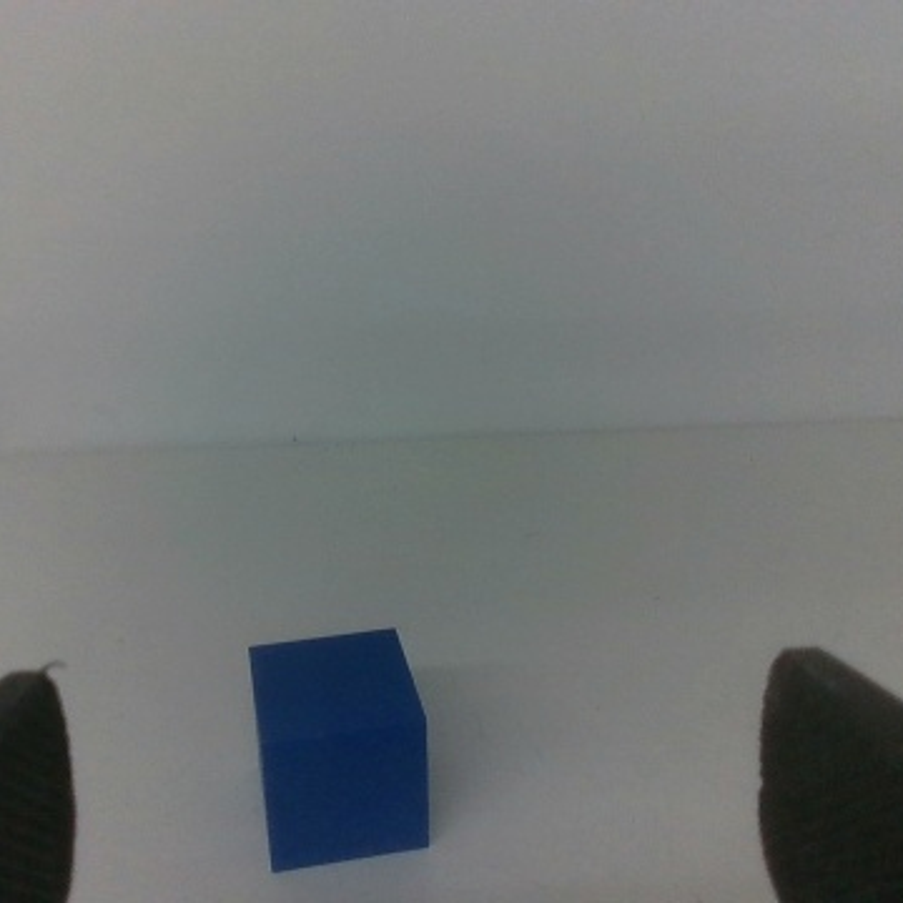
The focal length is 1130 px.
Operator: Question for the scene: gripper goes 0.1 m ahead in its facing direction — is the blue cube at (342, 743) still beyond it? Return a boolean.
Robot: True
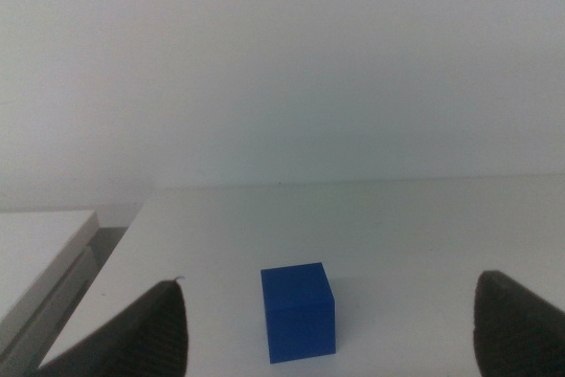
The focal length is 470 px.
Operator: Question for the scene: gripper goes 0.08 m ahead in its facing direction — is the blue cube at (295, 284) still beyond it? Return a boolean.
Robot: True
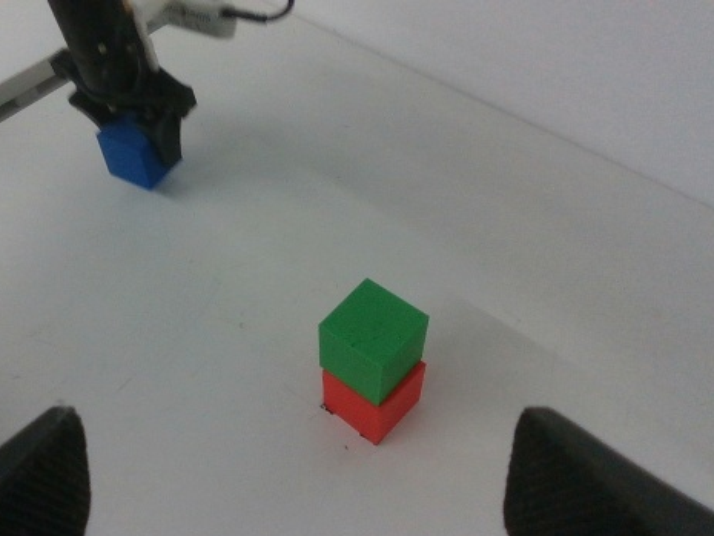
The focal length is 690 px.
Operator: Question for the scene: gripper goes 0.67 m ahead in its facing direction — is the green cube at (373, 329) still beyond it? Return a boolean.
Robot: False
